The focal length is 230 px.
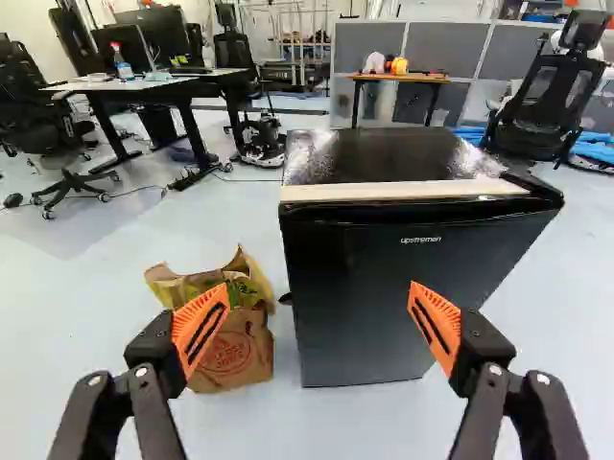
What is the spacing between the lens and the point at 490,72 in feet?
7.865

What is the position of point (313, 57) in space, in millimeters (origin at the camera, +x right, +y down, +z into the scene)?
(-78, -3945, 4905)

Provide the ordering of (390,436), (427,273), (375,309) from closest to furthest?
(427,273) → (375,309) → (390,436)

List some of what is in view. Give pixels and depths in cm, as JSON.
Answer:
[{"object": "small fridge", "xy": [355, 279], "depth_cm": 44.2}, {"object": "bottle", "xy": [123, 64], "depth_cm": 152.4}, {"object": "desk", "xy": [173, 83], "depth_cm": 135.8}, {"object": "small wooden table", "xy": [397, 76], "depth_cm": 224.1}, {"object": "brown paper bag", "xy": [235, 351], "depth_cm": 76.3}]

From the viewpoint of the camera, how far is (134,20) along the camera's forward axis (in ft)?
5.023

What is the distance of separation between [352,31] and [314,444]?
11.266 ft

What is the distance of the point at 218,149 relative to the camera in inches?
104.41

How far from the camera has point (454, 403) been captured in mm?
813

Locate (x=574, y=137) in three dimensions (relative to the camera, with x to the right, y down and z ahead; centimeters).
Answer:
(175.1, -69.5, 149.9)

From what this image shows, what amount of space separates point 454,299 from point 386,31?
3018 mm

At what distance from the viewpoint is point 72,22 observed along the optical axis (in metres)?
2.552

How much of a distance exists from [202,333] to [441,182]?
1.410ft

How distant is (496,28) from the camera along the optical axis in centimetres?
215.3

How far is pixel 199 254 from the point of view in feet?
4.488

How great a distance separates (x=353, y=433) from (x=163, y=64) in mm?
2584

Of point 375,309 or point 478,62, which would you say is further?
point 478,62

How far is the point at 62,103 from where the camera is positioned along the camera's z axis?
4.397 feet

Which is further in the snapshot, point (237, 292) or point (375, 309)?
point (237, 292)
